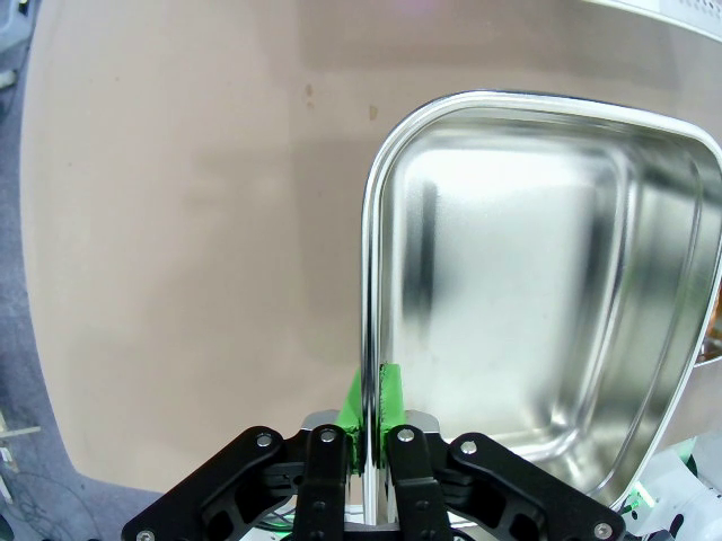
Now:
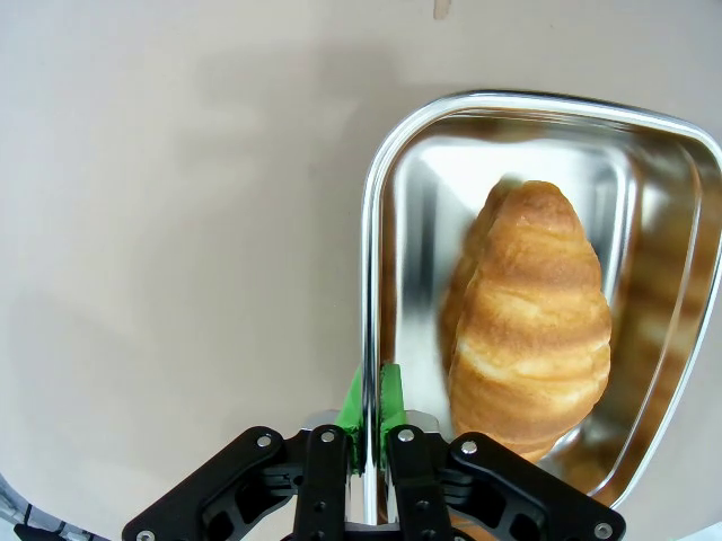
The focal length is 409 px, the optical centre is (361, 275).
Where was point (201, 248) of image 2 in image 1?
[263, 234]
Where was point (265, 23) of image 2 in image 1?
[291, 126]
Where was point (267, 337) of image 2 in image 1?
[297, 279]
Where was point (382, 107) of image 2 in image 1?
[346, 162]
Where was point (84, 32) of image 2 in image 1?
[192, 124]
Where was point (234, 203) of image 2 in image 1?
[280, 210]
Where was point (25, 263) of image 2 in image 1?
[144, 253]
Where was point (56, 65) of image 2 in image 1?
[175, 140]
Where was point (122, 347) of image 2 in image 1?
[210, 298]
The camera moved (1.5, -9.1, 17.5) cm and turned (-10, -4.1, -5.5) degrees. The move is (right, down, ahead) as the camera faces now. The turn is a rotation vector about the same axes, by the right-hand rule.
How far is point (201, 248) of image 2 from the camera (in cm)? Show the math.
In image 1: (263, 234)
Lens distortion: too large to triangulate
Estimated depth ≈ 16.6 cm
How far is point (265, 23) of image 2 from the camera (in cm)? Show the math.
In image 1: (291, 126)
Lens distortion: too large to triangulate
Estimated depth ≈ 13.2 cm
